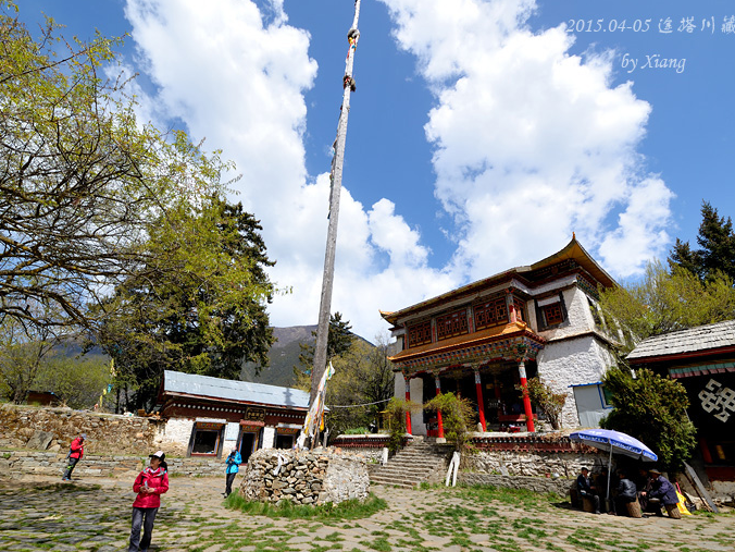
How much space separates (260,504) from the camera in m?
8.46

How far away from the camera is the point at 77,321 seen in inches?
278

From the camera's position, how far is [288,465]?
893 cm

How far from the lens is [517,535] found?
713cm

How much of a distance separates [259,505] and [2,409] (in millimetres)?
15501

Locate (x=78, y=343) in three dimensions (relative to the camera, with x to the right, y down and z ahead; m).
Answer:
(-6.01, 1.39, 7.65)

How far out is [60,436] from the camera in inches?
651

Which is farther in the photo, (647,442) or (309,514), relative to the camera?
(647,442)

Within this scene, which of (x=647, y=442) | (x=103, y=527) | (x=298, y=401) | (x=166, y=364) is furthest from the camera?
(x=298, y=401)

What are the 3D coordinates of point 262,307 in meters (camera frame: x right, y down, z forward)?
(-7.97, 2.34, 28.18)

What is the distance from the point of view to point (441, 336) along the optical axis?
20.9 m

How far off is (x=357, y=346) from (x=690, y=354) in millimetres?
26579

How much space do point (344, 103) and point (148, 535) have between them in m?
12.9

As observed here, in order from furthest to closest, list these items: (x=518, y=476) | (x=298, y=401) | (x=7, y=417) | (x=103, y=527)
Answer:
(x=298, y=401)
(x=7, y=417)
(x=518, y=476)
(x=103, y=527)

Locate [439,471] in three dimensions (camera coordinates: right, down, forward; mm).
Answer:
(2836, 7758, 15218)

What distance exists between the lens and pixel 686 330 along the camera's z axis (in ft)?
40.0

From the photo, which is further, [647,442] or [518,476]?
[518,476]

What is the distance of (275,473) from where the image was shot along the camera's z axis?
29.2 feet

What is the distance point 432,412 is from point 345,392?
10662 mm

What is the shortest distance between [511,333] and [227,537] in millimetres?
13892

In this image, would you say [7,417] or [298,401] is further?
[298,401]

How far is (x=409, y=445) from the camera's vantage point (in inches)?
702

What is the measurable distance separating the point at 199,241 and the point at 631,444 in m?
10.7
